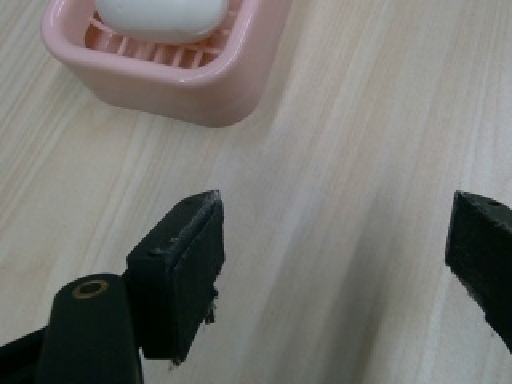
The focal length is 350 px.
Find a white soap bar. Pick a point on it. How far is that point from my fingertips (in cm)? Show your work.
Where the fingertips would meet: at (335, 215), depth ≈ 11.4 cm
White soap bar: at (167, 21), depth ≈ 12.6 cm
Forward = object depth - fingertip depth = 12.6 - 11.4 = 1.2 cm
Right of the fingertips ≈ -6.0 cm
Down from the fingertips ≈ -7.0 cm
Distance = √(forward² + right² + down²) = √(1.2² + (-6.0)² + (-7.0)²) = 9.3 cm
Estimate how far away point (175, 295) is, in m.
0.07
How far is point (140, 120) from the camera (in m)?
0.16
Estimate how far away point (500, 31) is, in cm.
16.3
